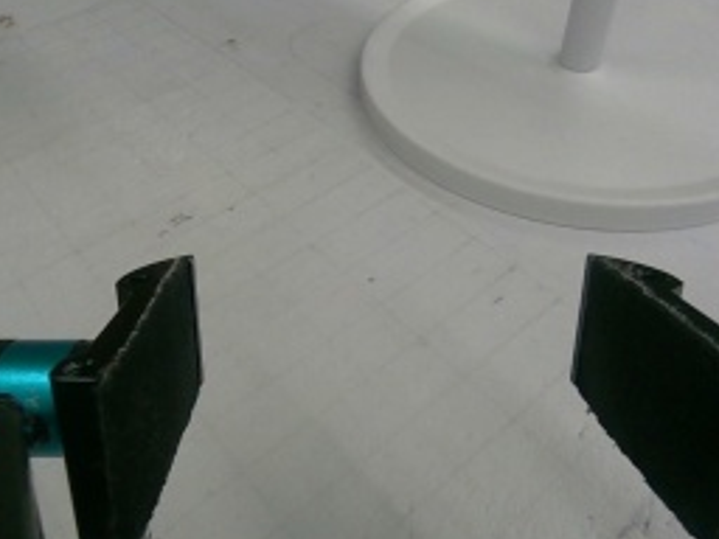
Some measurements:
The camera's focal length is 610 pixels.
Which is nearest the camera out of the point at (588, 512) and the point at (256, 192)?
The point at (588, 512)
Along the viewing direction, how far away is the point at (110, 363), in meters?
0.072 m
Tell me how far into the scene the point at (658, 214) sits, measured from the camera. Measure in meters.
0.229 m
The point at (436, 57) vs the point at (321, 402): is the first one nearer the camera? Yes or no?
No
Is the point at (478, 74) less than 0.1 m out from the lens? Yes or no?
No
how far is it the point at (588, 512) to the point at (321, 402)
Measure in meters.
0.079 m
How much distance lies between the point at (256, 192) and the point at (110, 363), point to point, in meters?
0.186 m
